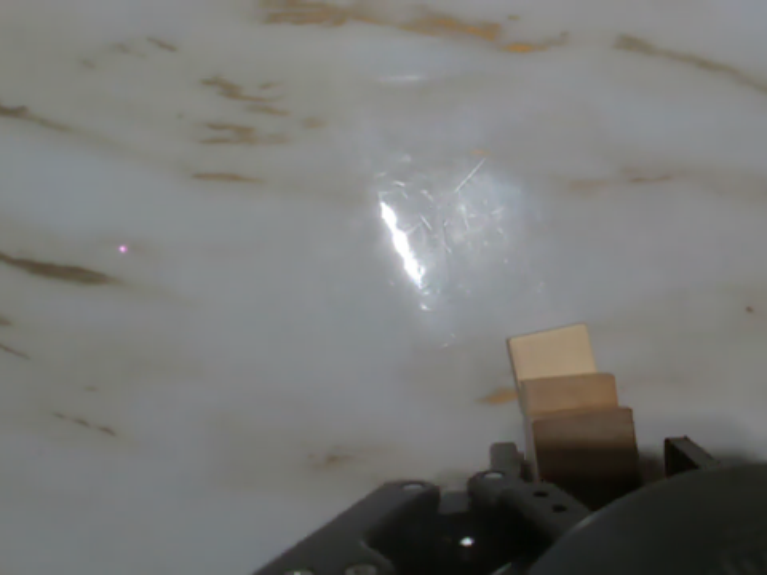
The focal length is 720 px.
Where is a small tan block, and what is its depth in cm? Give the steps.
Position in the image: (550, 353)
Endpoints: (512, 363), (590, 347)
Apparent size = √((590 − 512)² + (363 − 347)²) = 80 px
Real size ≈ 3.1 cm
Distance = focal length × real size / apparent size = 720 × 3.1 / 80 = 27.9 cm
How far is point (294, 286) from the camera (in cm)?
29.7
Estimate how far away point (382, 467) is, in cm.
29.2
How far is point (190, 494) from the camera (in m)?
0.292
